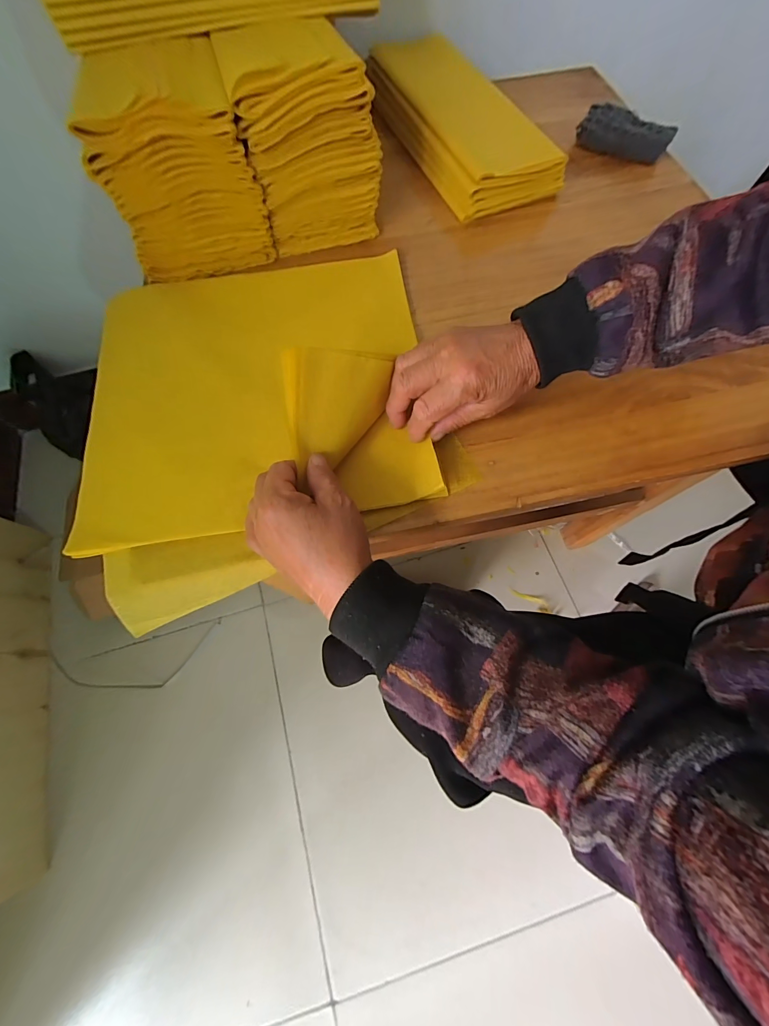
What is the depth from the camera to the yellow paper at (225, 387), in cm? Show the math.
Edges: (65, 551), (446, 487)
Actual span across the view ≈ 33.8 cm
Apparent span = √((446 - 65)² + (551 - 487)²) = 386 px
Focal length ≈ 360 px
Depth = focal length · actual span / apparent span = 360 · 33.8 / 386 = 31.5 cm
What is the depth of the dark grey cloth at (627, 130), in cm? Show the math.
Edges: (580, 121), (666, 151)
Actual span across the view ≈ 11.5 cm
Apparent span = √((666 - 580)² + (151 - 121)²) = 91 px
Depth = focal length · actual span / apparent span = 360 · 11.5 / 91 = 45.5 cm
